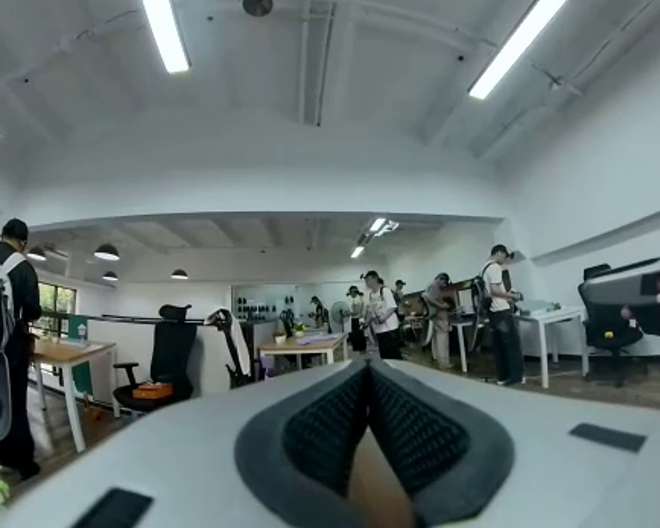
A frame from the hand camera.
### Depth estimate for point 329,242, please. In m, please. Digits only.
5.91

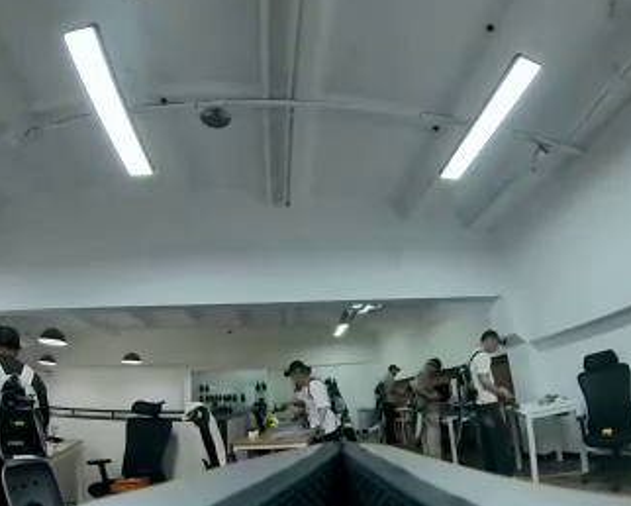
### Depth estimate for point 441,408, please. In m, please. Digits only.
3.61

